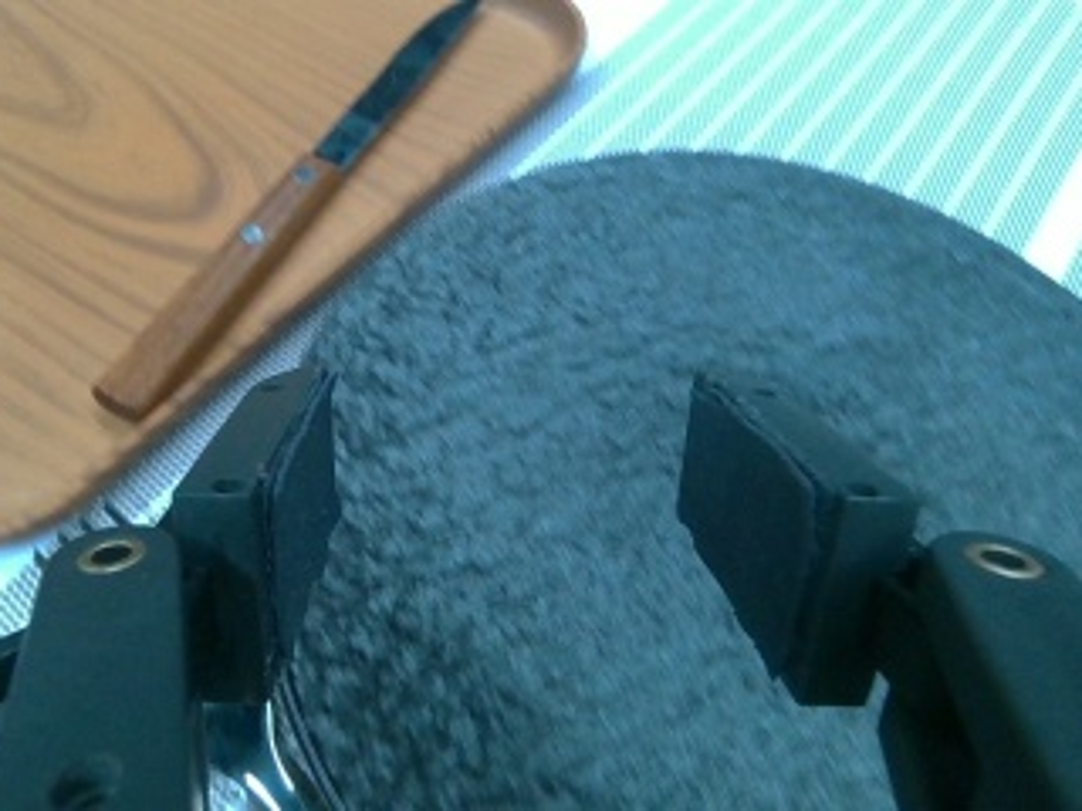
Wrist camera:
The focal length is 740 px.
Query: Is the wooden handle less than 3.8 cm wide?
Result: Yep
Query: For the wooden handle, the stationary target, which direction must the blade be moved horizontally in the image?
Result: Left
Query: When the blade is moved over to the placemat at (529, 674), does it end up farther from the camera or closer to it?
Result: Closer
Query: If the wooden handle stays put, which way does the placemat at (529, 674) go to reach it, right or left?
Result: Left
